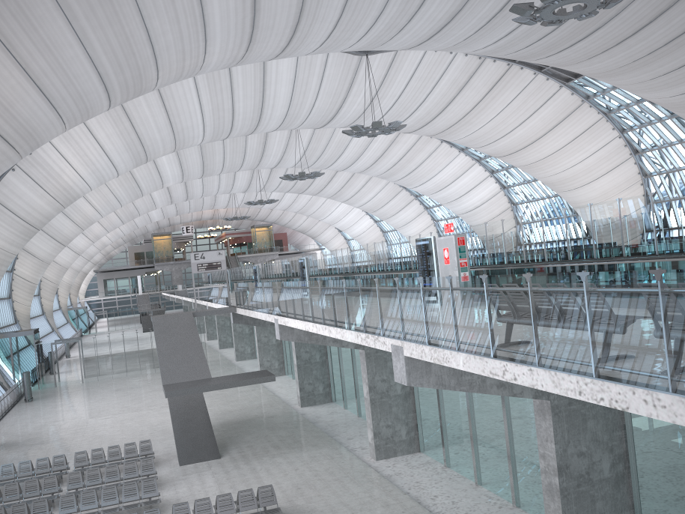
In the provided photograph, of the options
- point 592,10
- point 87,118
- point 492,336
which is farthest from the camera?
point 87,118

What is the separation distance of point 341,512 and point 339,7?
772 inches

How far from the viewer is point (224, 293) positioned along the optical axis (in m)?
32.0

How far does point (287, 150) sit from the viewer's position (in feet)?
207

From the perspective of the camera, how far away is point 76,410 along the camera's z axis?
35701 millimetres

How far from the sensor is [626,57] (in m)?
34.7

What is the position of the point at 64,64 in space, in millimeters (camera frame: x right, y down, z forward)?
(-9595, -6658, 22931)

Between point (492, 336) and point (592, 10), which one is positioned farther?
point (592, 10)

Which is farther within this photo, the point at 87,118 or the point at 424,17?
the point at 424,17

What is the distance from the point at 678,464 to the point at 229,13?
21260 millimetres

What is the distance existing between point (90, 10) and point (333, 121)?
28.3 metres

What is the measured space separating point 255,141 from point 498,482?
47585 millimetres

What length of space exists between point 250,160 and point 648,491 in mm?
55140

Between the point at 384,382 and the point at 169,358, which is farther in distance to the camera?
the point at 169,358

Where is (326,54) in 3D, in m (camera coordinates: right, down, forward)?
(-1.01, -12.44, 40.82)

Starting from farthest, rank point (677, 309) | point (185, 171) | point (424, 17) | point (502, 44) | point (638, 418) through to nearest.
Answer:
point (185, 171) → point (502, 44) → point (424, 17) → point (638, 418) → point (677, 309)

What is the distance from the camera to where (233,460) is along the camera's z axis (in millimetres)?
22992

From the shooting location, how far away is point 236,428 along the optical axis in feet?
91.1

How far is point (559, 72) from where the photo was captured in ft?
147

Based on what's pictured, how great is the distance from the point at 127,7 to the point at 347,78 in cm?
2241

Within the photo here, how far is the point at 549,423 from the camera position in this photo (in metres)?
12.1

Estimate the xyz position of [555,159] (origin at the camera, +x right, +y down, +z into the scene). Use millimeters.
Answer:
(16842, -7739, 52644)

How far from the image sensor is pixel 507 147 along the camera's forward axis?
174 feet
